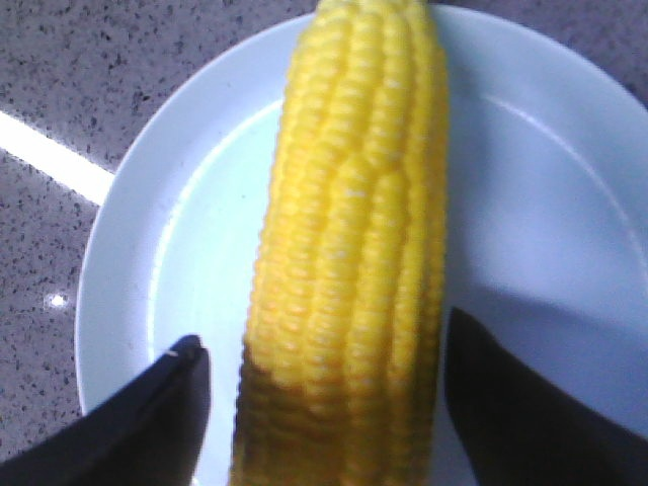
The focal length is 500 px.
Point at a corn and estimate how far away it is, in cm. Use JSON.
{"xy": [336, 402], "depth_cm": 9.9}
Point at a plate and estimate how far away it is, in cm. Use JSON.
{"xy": [548, 238], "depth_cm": 13.4}
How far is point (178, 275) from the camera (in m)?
0.174
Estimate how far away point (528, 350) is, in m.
0.135
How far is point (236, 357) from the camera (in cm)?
16.4
